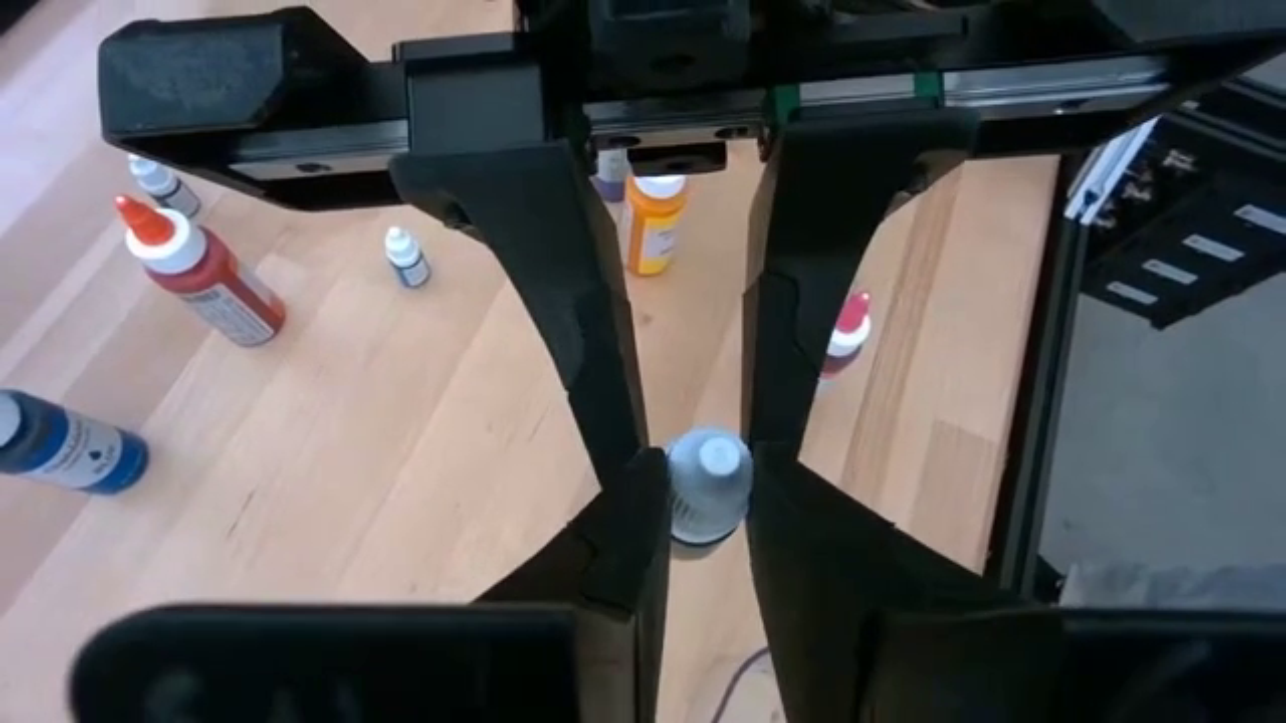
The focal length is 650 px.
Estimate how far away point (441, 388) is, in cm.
37.9
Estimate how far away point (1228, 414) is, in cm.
132.1
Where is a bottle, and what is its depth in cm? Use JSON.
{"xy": [706, 489], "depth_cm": 10.4}
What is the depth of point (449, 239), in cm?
41.4
